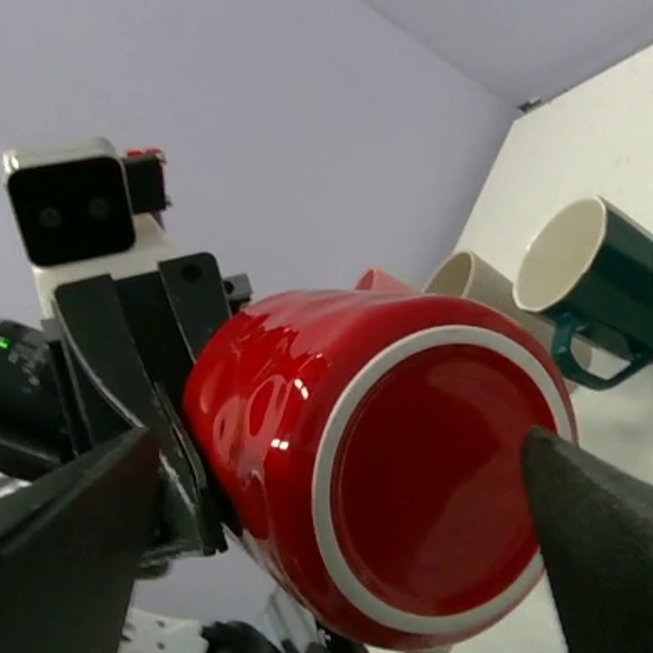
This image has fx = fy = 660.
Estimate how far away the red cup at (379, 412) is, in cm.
13.5
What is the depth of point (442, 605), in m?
0.13
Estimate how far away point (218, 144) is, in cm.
85.3
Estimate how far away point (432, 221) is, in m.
0.94
